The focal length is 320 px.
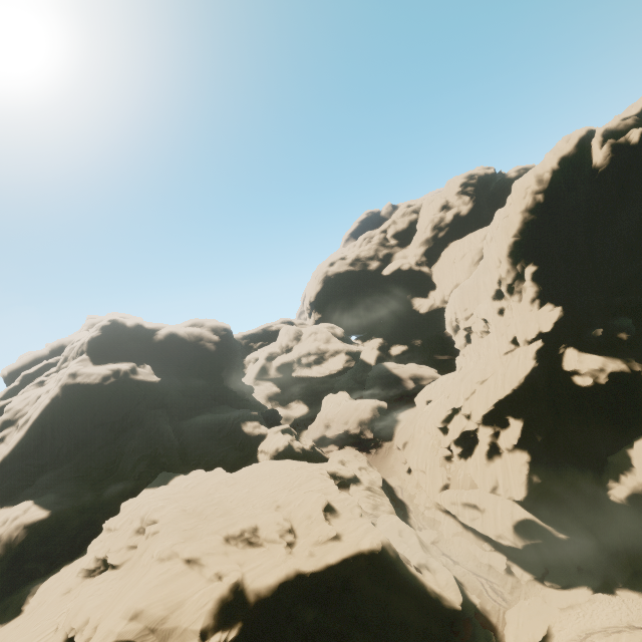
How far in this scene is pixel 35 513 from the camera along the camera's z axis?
36.4 meters

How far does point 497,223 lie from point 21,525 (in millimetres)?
82876

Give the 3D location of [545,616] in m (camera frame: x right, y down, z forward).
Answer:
(19.67, 25.91, 28.16)

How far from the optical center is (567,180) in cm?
3678

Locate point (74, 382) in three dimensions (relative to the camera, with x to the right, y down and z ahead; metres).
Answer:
(-38.58, 9.66, 50.28)

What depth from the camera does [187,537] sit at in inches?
1086

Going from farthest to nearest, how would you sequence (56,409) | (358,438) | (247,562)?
(358,438)
(56,409)
(247,562)

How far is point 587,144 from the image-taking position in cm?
3581

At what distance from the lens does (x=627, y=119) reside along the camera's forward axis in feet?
110

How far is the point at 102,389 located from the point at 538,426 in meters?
59.7

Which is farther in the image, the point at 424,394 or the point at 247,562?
the point at 424,394

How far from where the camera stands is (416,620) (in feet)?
84.0

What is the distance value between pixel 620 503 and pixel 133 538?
147 feet

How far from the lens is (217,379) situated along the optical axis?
70438mm

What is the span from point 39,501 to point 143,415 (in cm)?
1612

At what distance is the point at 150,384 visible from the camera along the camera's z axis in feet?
183

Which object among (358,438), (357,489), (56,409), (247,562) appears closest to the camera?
(247,562)

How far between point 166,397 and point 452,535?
162ft

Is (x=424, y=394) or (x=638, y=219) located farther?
(x=424, y=394)

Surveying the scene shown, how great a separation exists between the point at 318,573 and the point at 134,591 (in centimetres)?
1347

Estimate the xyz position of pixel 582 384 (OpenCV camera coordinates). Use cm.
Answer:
(2727, 665, 3350)

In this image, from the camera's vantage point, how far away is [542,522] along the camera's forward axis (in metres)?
33.0

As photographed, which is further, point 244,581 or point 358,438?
point 358,438
